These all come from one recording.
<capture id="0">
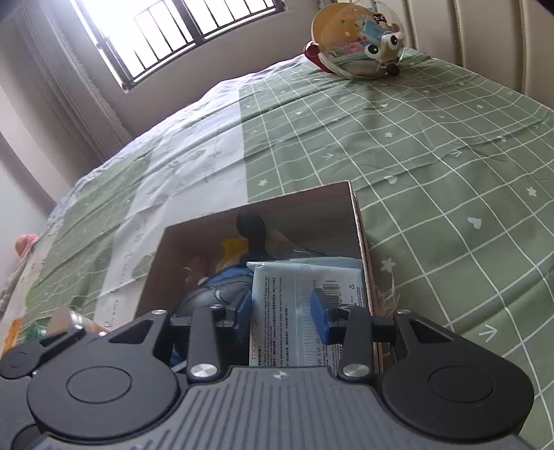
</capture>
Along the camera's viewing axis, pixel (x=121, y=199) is 0.578 m out.
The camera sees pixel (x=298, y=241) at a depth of 0.243 m.
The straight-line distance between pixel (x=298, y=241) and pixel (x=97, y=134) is 2.199 m.
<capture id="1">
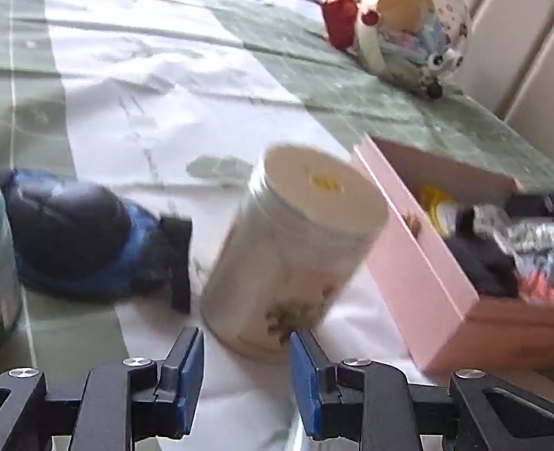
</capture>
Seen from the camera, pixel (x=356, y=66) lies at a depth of 0.921 m.
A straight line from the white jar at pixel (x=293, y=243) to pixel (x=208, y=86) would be 0.382 m long.
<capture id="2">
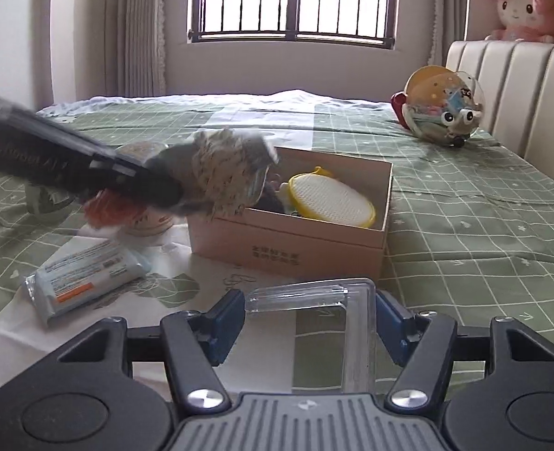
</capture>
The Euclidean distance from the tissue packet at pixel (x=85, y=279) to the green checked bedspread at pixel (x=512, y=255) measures 0.479 m.
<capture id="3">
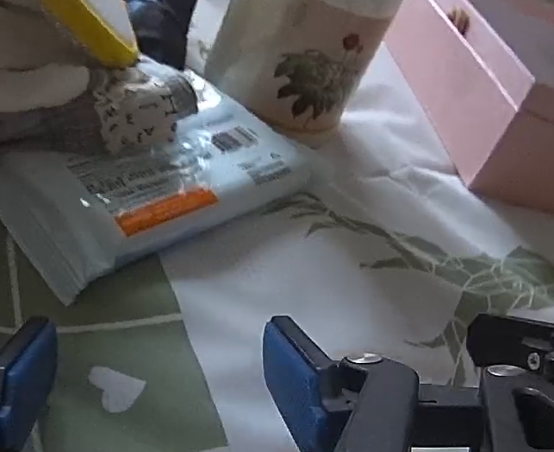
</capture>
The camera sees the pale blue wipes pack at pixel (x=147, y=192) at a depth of 0.212 m.
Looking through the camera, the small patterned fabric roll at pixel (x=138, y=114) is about 0.215 m away.
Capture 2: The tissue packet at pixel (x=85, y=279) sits 0.304 m from the camera.
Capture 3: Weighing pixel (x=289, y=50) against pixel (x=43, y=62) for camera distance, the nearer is pixel (x=43, y=62).
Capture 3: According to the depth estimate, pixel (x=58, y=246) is 0.189 m from the camera.
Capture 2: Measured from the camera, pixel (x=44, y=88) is 1.520 m away.
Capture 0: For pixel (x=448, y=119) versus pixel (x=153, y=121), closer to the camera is pixel (x=448, y=119).
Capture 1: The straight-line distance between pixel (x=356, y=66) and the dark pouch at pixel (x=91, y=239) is 0.755 m.
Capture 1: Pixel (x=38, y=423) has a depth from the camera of 0.082 m.
